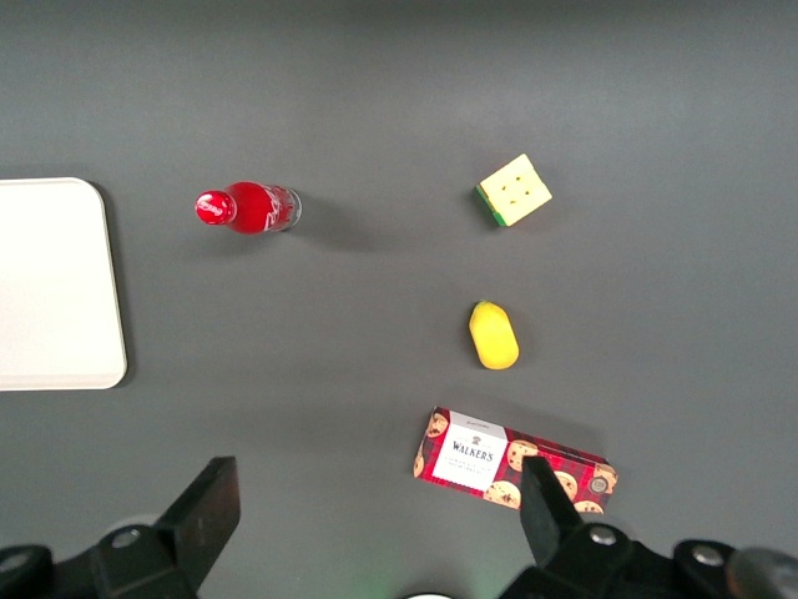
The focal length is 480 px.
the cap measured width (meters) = 0.031
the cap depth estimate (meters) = 0.380
